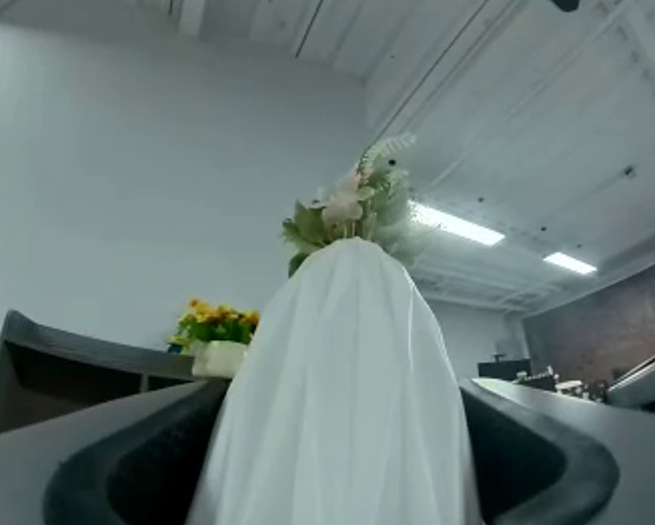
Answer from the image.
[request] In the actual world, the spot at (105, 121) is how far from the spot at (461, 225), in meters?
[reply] 2.147 m
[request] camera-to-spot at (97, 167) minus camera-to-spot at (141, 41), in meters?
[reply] -0.246 m
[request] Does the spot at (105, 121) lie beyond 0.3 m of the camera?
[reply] yes
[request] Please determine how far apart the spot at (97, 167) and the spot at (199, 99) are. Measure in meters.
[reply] 0.462 m
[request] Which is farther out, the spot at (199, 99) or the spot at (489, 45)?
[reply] the spot at (489, 45)
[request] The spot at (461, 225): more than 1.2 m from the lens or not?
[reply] yes
